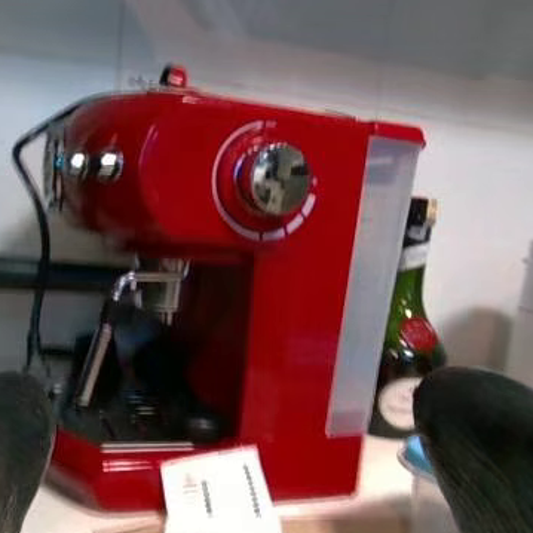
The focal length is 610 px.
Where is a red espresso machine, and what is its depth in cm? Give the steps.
Position in the image: (260, 214)
Edge pixels: (234, 100), (234, 446)
Size in the image = 446 - 100 = 346 px
True size: about 22.7 cm
Depth = focal length * true size / size in the image = 610 * 22.7 / 346 = 40.0 cm
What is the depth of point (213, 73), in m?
0.576
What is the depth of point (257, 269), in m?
0.399
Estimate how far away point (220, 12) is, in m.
0.565
